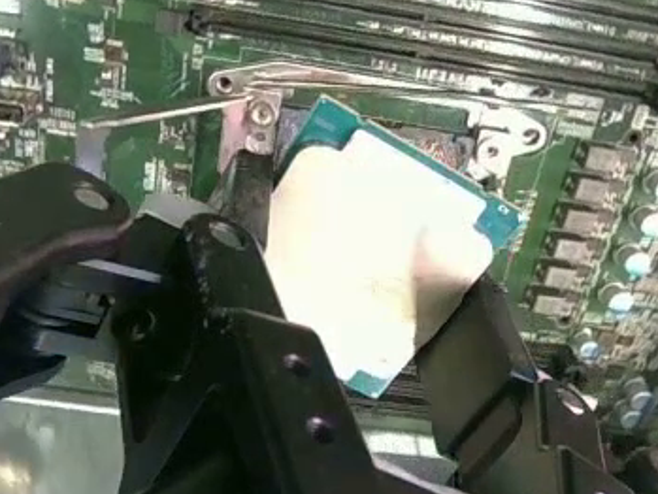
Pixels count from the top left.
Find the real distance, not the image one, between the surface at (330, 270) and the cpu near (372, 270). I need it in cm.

roughly 0.9 centimeters

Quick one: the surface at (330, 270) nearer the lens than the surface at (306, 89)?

yep

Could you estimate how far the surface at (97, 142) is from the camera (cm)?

roughly 23.2 centimeters

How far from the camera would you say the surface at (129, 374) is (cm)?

roughly 10.7 centimeters

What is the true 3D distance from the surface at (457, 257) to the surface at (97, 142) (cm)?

roughly 13.3 centimeters

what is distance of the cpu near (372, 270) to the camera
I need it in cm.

roughly 15.0 centimeters

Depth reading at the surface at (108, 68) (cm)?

roughly 22.2 centimeters

